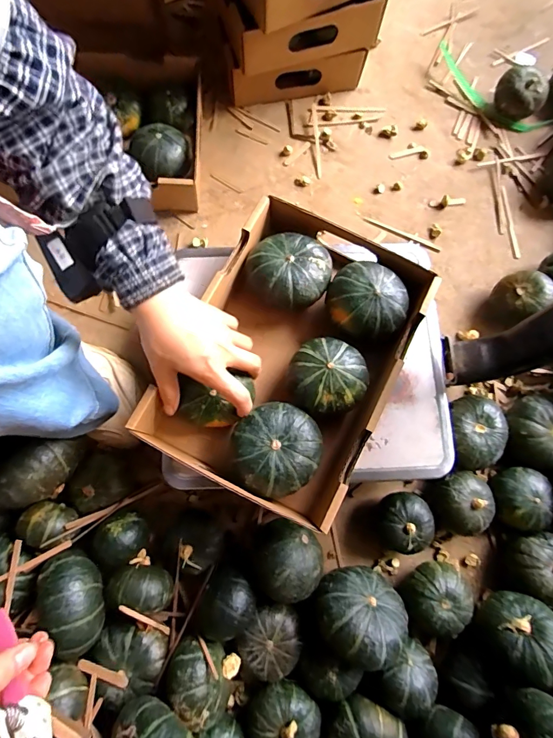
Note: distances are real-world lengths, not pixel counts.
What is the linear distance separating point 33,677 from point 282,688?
0.855 feet

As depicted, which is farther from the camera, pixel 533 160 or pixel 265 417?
pixel 533 160

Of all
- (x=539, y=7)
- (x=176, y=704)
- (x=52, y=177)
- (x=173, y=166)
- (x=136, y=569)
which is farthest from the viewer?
(x=539, y=7)

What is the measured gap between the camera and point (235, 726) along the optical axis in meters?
0.447

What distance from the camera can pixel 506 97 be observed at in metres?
0.648

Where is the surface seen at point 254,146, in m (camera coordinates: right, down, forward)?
(-0.036, -0.364, 0.666)

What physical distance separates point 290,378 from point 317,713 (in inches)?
14.43

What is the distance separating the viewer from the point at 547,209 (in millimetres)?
639

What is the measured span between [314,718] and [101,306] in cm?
57.3

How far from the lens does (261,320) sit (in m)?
0.497

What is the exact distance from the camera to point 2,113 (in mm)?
253

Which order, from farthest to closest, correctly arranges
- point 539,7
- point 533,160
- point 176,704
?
1. point 539,7
2. point 533,160
3. point 176,704

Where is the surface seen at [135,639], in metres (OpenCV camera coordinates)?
(-0.155, 0.298, 0.448)

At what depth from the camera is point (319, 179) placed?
2.138 ft

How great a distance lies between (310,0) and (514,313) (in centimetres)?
49.4

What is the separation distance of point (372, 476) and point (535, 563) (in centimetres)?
21.9

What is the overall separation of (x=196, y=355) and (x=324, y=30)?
20.70 inches

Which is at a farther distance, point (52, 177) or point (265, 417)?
point (265, 417)

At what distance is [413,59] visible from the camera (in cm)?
70.8

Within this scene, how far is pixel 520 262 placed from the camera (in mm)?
621

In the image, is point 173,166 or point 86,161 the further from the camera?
point 173,166

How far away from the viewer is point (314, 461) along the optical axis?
0.412m

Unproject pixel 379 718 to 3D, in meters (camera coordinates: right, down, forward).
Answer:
(0.108, 0.366, 0.426)
